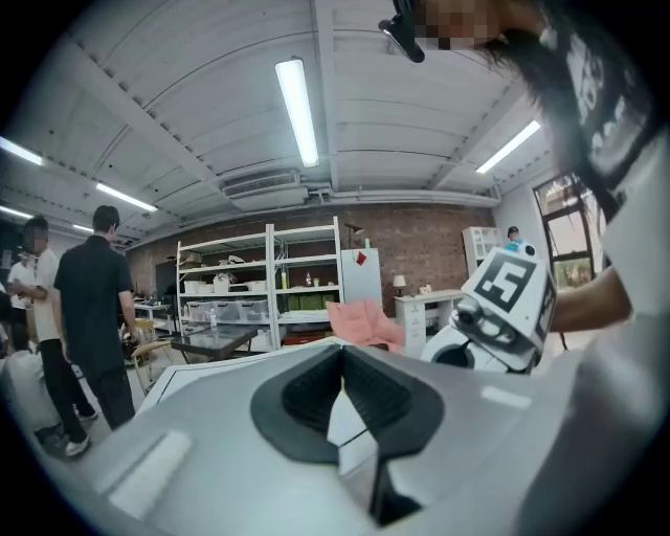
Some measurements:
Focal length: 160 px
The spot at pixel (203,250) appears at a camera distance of 274 cm.
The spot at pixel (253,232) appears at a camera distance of 305 cm.
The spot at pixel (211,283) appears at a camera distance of 289 cm.
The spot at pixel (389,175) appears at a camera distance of 266 cm.
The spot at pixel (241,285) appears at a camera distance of 238 cm.
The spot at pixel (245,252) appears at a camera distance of 301 cm.
